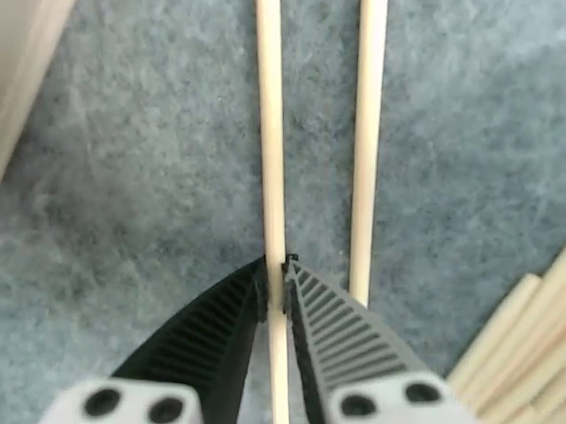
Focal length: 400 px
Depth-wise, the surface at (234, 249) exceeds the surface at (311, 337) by 1.2 inches.
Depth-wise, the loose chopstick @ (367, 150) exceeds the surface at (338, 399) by 1.2 inches.
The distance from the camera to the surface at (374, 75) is 3.8 inches.
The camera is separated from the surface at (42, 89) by 4.3 inches.
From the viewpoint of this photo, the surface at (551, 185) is 4.2 inches away.
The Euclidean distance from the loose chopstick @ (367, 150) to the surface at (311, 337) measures 1.9 inches.
